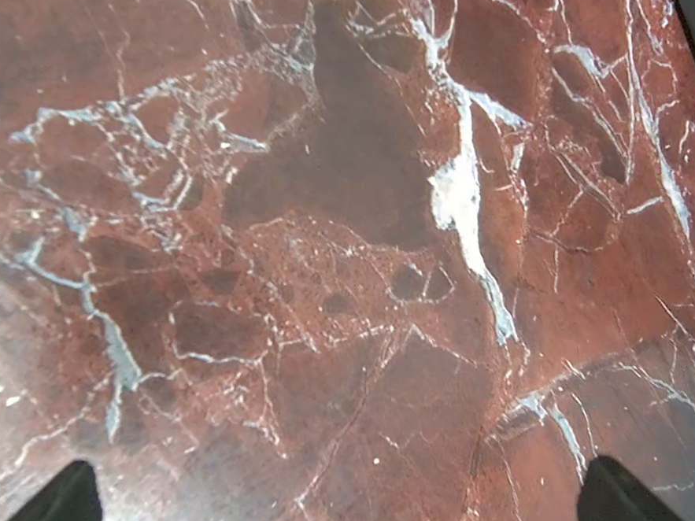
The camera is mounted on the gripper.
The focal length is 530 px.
<question>camera distance: the surface at (656, 48) less than the surface at (446, 59)?</question>
<answer>no</answer>
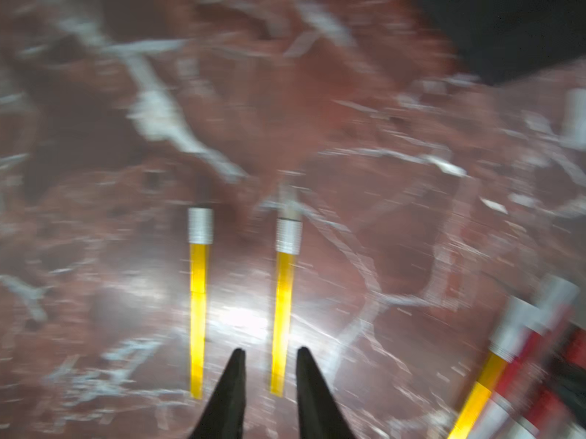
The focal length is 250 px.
<question>camera distance: the surface at (161, 294) less than the surface at (357, 370)?</question>
<answer>yes</answer>
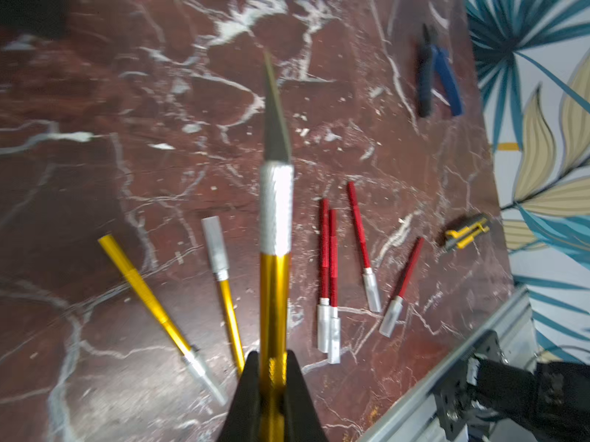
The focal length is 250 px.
<question>camera distance: the surface at (461, 263) less than the surface at (125, 33)?</question>
<answer>no</answer>
